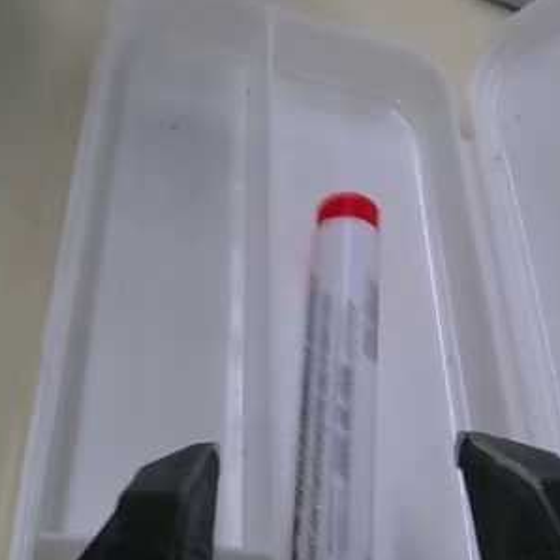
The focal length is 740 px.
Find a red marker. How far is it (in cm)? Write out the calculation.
Pixel: (327, 497)
Opposite edges: (293, 514), (372, 515)
Apparent size = sqrt((372 - 293)^2 + (515 - 514)^2) = 79 px
Physical size: about 1.4 cm
Depth = focal length * physical size / apparent size = 740 * 1.4 / 79 = 13.1 cm
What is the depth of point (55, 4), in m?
0.190
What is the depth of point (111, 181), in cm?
16.9
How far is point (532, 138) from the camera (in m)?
0.185
